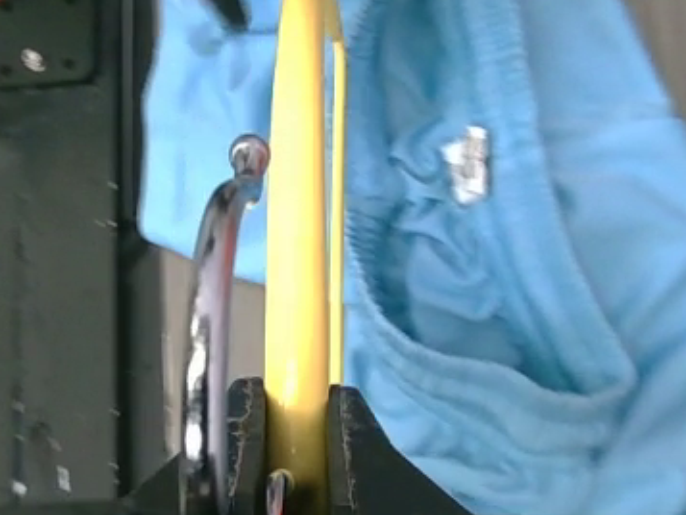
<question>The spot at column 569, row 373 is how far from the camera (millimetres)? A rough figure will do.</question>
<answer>338 millimetres</answer>
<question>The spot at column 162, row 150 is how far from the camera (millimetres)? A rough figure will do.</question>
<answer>434 millimetres</answer>
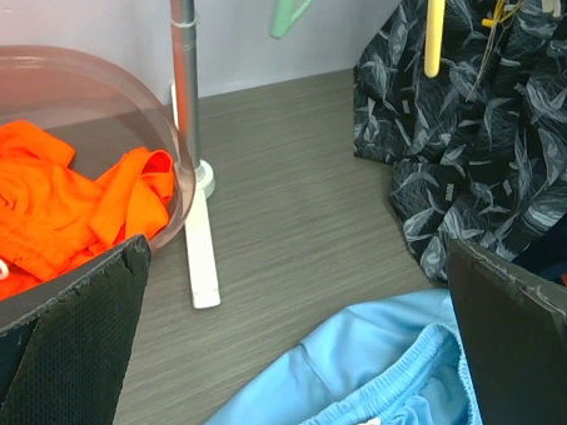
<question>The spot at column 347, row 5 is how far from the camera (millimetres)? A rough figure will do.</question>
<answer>754 millimetres</answer>
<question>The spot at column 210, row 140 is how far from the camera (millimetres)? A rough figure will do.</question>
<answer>720 millimetres</answer>
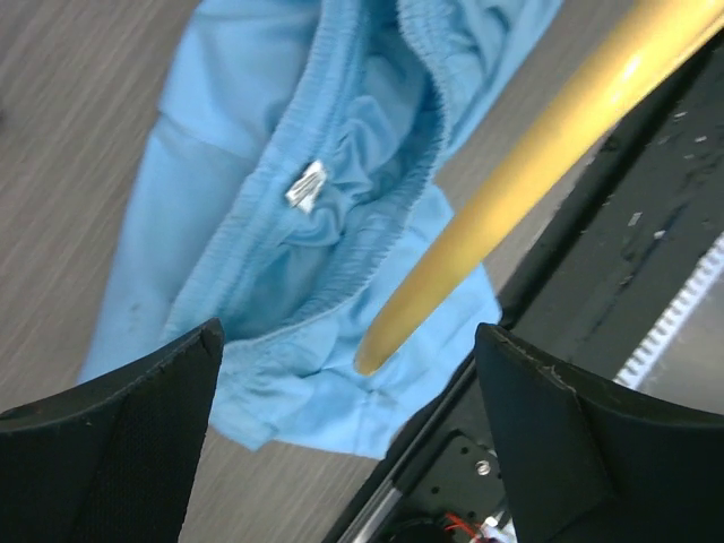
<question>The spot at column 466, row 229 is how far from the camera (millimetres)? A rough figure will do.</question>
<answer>94 millimetres</answer>
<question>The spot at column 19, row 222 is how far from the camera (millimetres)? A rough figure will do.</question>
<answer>301 millimetres</answer>
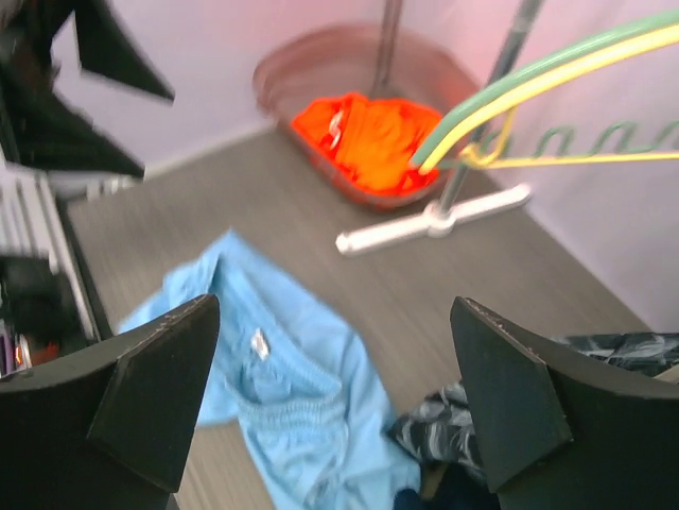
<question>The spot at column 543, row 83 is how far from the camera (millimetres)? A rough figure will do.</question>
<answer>263 millimetres</answer>
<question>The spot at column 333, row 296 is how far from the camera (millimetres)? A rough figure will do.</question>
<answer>646 millimetres</answer>
